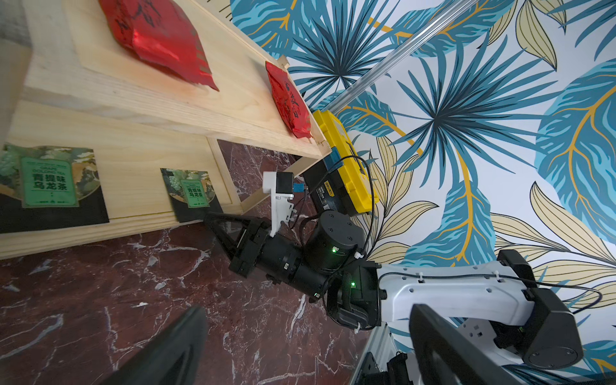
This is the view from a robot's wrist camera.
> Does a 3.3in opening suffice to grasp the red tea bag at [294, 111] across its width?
yes
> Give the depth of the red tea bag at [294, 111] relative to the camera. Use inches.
approximately 10.9in
